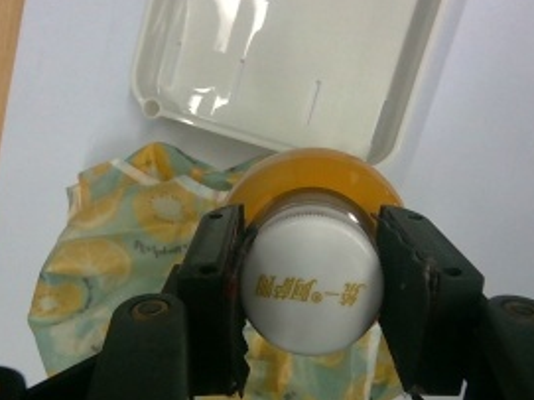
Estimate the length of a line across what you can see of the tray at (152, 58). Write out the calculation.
Actual size ≈ 21.2 cm
Edge pixels: (133, 76), (414, 76)
Size in pixels = 414 − 133 = 281 px
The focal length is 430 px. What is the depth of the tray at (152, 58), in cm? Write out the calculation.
Distance from the camera = focal length × actual size / size in pixels = 430 × 21.2 / 281 = 32.4 cm
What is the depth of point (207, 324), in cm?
7.8
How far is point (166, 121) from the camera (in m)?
0.358
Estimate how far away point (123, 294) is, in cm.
29.1
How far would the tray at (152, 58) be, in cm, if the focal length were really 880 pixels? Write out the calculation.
Distance from the camera = focal length × actual size / size in pixels = 880 × 21.2 / 281 = 66.4 cm
